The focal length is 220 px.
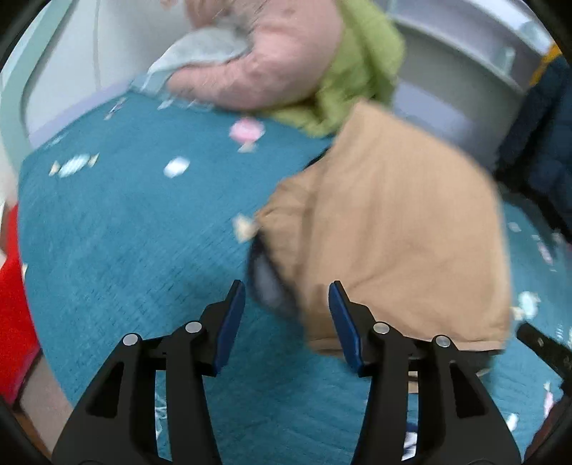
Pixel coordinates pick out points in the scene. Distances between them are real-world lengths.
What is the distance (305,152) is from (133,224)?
31.0 centimetres

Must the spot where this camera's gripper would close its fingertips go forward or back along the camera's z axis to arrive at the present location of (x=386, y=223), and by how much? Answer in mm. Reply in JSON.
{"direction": "forward", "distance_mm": 21}

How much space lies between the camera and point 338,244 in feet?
0.488

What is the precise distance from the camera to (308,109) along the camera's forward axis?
0.457 metres

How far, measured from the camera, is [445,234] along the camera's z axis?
0.492 feet

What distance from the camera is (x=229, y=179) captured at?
0.315 meters

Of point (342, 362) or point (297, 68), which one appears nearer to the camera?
point (342, 362)

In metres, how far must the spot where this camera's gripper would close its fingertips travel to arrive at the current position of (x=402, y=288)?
0.080

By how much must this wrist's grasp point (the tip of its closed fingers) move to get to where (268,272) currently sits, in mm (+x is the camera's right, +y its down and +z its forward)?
(-18, 9, 92)

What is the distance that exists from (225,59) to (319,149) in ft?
0.979

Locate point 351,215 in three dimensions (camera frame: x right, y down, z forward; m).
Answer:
(0.048, -0.011, 0.156)

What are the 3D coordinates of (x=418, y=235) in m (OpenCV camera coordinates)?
(0.102, 0.004, 0.149)

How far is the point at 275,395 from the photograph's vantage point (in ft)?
0.507

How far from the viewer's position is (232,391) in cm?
15.2

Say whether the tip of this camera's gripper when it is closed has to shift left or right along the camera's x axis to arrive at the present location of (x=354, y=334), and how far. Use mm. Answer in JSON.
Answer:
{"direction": "right", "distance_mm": 25}

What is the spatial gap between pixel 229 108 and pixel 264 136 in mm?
147

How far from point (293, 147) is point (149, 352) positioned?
391mm

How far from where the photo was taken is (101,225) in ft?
0.757

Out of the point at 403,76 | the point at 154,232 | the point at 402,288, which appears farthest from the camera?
the point at 403,76

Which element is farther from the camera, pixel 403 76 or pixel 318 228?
pixel 403 76

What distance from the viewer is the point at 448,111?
613 millimetres

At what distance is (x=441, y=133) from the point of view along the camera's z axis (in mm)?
679

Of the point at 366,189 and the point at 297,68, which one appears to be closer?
the point at 366,189

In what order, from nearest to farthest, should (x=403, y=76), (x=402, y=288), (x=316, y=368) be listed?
(x=402, y=288)
(x=316, y=368)
(x=403, y=76)

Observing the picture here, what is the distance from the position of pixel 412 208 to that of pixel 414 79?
860 millimetres

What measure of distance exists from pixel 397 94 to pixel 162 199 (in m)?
0.934

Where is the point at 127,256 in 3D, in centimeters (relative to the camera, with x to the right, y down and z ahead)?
(-19.2, 3.2, 21.4)
